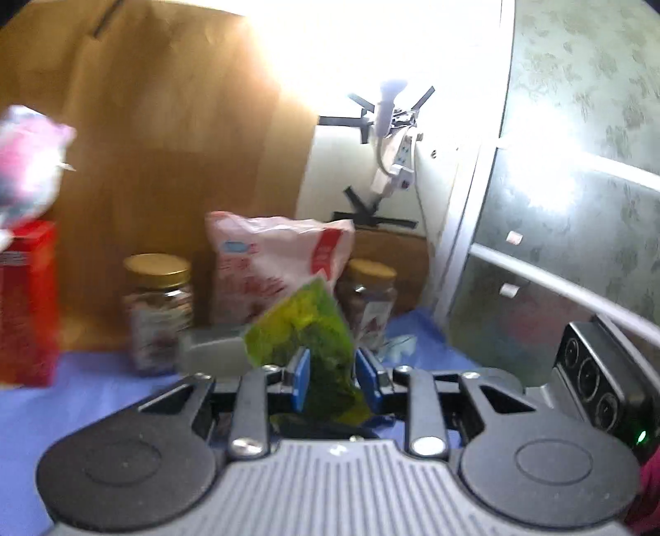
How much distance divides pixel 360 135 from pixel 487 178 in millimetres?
327

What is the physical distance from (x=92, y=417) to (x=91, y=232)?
251mm

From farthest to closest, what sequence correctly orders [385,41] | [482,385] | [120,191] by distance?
1. [385,41]
2. [120,191]
3. [482,385]

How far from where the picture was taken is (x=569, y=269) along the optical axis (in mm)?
484

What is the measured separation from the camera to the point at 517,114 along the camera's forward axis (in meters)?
0.53

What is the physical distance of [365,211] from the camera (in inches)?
22.23

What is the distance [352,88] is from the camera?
46.2cm

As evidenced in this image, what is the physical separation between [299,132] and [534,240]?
0.51 m

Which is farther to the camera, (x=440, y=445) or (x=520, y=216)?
(x=520, y=216)

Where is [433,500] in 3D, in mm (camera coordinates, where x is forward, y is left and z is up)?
(43, -17, -39)

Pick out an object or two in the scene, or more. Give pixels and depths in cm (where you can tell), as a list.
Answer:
- blue tablecloth [62,408]
- pink-white snack bag [276,264]: 43.1 cm
- dark box [215,351]
- green snack packet [307,336]
- red gift box [25,301]

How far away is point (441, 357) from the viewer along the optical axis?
57.6 cm

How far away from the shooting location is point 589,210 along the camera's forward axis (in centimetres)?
44.2

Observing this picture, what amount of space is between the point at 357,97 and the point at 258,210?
266 millimetres

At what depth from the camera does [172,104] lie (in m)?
0.33

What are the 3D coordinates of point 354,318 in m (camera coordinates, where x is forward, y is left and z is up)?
(0.518, -0.028, -0.061)

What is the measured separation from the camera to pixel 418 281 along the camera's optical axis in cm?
72.4

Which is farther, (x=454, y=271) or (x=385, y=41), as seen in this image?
(x=454, y=271)
